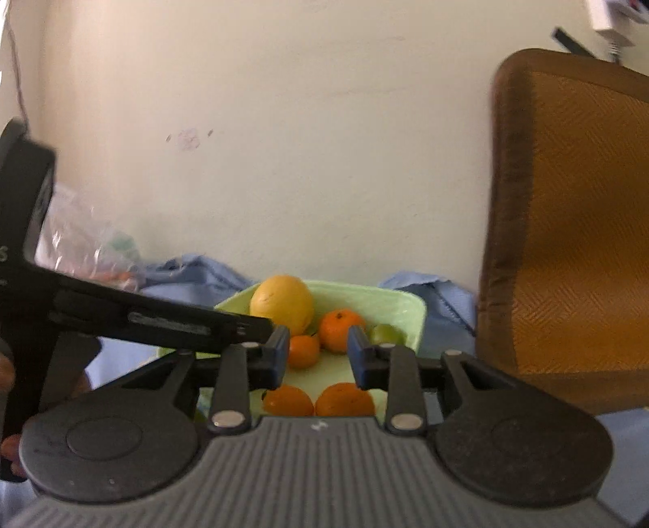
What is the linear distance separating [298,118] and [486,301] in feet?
0.881

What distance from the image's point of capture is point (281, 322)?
25.5 centimetres

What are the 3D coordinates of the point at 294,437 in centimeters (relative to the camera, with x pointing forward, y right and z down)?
(5.1, -0.4, 3.4)

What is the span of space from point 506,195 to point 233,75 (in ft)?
1.037

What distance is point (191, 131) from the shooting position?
1.124ft

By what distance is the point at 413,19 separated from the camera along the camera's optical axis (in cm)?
20.9

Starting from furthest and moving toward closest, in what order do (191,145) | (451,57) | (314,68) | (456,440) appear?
(191,145)
(314,68)
(451,57)
(456,440)

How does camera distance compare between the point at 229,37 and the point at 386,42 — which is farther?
the point at 229,37

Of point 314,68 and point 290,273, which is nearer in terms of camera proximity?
point 314,68

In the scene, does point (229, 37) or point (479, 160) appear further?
point (229, 37)

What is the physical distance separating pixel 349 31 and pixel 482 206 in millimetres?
218

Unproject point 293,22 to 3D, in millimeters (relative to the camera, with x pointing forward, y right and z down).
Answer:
(248, -25, -252)

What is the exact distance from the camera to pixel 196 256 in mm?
415

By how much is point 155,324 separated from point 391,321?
0.679ft

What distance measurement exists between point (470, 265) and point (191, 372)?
0.285 m

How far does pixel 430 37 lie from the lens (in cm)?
21.1

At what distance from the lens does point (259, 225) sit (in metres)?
0.361

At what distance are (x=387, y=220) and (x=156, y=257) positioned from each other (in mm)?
375

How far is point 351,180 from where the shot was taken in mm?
299

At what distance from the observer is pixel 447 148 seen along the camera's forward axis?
0.250 m

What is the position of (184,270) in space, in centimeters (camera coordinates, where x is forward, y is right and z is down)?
(41.2, -19.3, 1.4)

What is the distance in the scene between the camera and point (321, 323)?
267mm

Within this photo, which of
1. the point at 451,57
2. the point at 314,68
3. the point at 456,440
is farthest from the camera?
the point at 314,68
